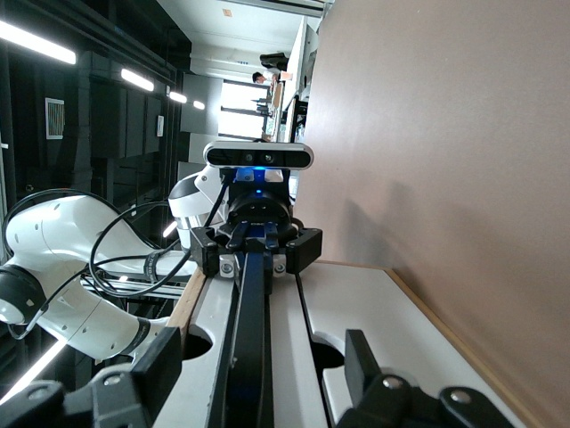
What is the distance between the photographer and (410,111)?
1.283 ft

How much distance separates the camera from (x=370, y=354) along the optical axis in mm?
129

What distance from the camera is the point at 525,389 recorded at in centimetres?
19.2

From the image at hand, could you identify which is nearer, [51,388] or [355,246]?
[51,388]

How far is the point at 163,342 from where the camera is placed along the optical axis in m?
0.136

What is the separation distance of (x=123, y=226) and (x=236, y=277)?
0.437m

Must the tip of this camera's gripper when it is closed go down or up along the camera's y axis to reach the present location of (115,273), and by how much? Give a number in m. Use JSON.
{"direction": "down", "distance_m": 0.044}

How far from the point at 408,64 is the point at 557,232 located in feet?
0.978

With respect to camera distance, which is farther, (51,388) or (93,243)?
(93,243)

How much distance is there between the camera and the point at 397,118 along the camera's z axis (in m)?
0.425

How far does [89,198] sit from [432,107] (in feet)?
1.942

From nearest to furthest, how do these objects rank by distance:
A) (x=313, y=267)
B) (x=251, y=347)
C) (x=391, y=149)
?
(x=251, y=347)
(x=313, y=267)
(x=391, y=149)

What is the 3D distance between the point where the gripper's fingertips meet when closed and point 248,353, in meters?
0.021

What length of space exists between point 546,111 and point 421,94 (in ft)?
0.595

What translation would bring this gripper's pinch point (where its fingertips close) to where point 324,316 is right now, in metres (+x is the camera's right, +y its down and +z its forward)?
(0.038, 0.015, 0.091)

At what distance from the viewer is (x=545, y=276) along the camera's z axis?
188 mm

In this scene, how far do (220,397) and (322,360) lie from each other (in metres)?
0.085

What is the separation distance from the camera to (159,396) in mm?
128

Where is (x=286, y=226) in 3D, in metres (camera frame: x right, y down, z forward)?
(-0.001, 0.011, 0.335)

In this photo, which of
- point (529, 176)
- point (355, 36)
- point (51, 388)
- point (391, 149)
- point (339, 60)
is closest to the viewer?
point (51, 388)

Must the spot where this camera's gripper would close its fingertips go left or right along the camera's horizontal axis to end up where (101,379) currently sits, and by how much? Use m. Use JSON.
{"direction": "left", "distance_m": 0.048}

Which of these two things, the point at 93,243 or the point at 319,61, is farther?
the point at 319,61

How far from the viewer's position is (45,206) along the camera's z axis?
61.9 centimetres

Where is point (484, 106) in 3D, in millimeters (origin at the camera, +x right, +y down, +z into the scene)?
(149, -82, 259)

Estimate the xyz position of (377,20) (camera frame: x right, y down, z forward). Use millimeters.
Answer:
(148, -320, 562)

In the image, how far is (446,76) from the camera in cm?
31.8

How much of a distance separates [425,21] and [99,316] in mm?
792
